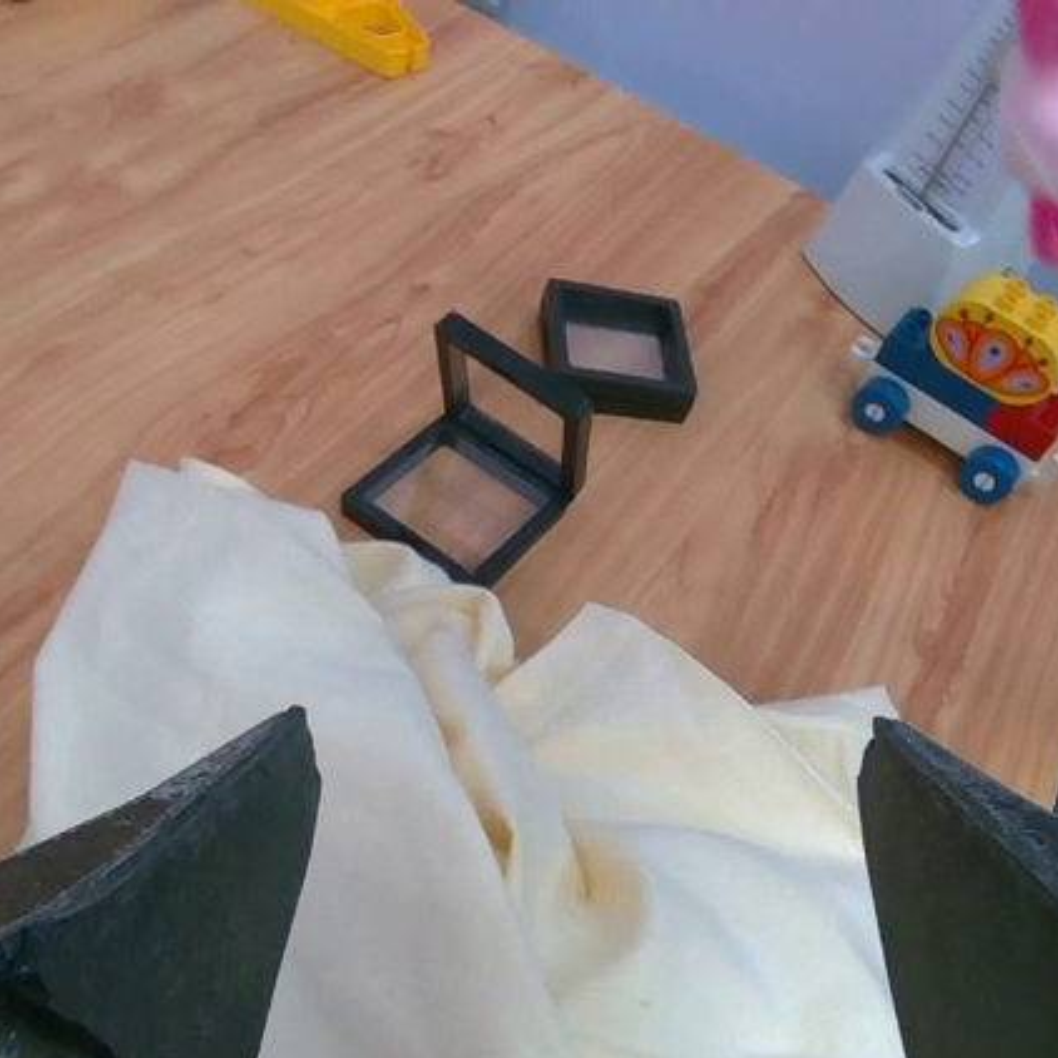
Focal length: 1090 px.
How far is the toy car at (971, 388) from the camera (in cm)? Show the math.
Physical size ≈ 9.1 cm
Edge pixels: (938, 315), (1015, 486)
Size in the image = √((1015 - 938)² + (486 - 315)²) = 188 px
Depth = focal length × physical size / size in the image = 1090 × 9.1 / 188 = 52.8 cm
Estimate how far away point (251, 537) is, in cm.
30.2
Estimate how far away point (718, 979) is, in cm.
26.2
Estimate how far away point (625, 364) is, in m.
0.528
